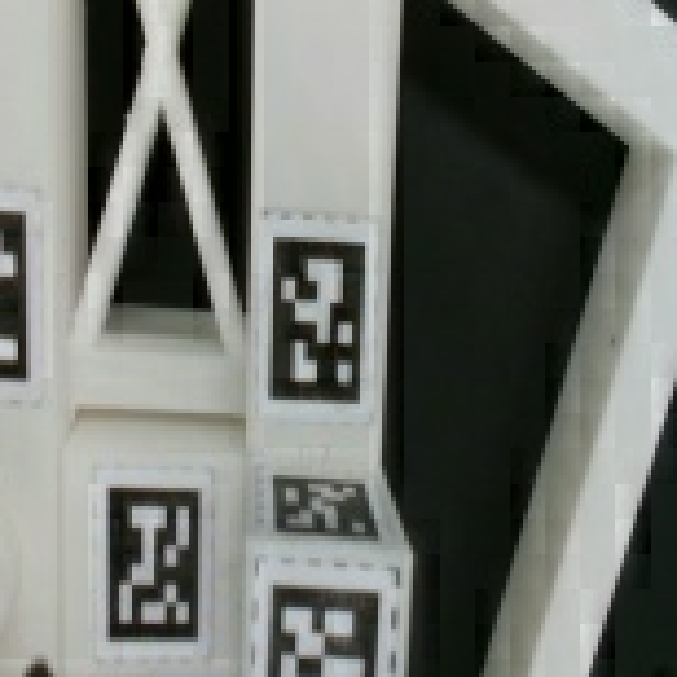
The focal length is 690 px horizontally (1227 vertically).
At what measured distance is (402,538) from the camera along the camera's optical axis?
13.0cm

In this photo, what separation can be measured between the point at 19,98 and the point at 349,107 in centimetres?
6.7

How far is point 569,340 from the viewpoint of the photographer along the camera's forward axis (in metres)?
0.261

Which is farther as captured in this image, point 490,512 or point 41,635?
point 490,512

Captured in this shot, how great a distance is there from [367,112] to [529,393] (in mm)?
139

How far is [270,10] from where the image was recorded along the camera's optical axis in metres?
0.141

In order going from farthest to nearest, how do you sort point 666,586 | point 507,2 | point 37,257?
point 666,586 > point 507,2 > point 37,257

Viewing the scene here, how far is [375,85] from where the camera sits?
144 mm

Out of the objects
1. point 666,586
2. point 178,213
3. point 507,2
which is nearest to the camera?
point 507,2

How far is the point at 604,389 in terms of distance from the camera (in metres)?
0.237

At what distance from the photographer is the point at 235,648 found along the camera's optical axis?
15.4cm

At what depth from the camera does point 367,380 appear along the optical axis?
0.492ft

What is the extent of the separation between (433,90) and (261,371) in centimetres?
12.2

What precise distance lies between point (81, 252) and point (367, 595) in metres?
0.081

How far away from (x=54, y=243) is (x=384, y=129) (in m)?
0.070

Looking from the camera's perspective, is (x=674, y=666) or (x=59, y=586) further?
(x=674, y=666)

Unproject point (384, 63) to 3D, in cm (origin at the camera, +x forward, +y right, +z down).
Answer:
(14.4, 0.9, -3.2)

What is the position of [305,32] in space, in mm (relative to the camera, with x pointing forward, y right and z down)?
(142, -7, -35)

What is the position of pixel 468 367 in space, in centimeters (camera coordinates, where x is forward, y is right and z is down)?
(25.8, 4.8, 0.6)

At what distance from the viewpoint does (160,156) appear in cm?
23.7

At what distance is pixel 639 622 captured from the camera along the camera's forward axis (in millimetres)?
277

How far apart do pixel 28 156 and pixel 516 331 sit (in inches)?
6.94

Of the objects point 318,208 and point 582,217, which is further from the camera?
point 582,217
